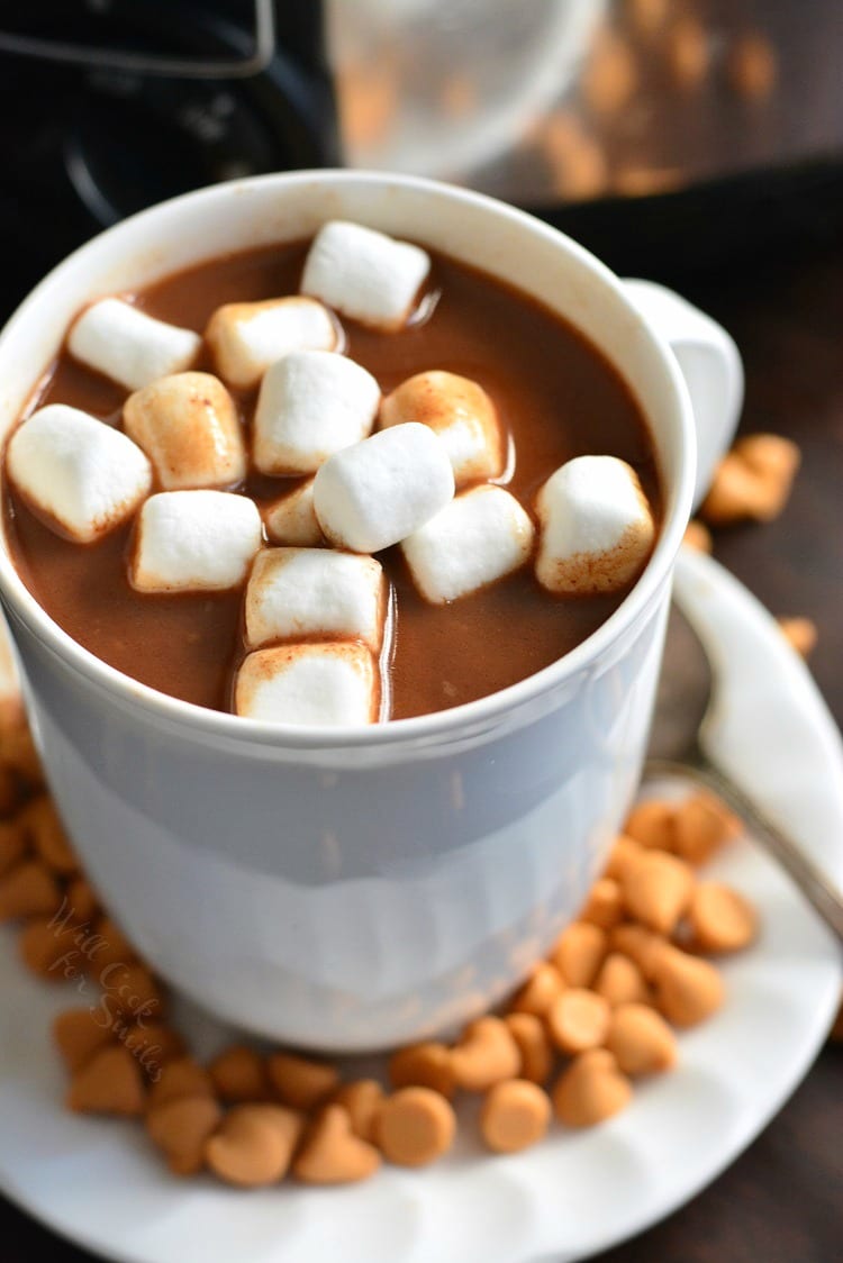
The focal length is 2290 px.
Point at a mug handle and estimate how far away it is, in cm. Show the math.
Location: (697, 369)
Endpoints: (663, 285), (724, 452)
Apparent span = sqrt((724 - 663)^2 + (452 - 285)^2) = 178 px
True span: about 2.2 cm
Depth = focal length * true span / apparent span = 2290 * 2.2 / 178 = 28.3 cm
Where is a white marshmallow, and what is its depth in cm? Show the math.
Location: (310, 684)
Endpoints: (235, 685), (378, 684)
Apparent span = sqrt((378 - 235)^2 + (685 - 684)^2) = 143 px
True span: about 1.5 cm
Depth = focal length * true span / apparent span = 2290 * 1.5 / 143 = 24.0 cm
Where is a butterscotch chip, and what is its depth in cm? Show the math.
Location: (254, 1144)
Endpoints: (211, 1170), (302, 1116)
Apparent span = sqrt((302 - 211)^2 + (1170 - 1116)^2) = 106 px
True span: about 1.3 cm
Depth = focal length * true span / apparent span = 2290 * 1.3 / 106 = 28.1 cm
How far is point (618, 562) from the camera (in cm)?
25.2
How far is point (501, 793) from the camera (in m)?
0.25
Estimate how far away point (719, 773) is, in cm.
32.3
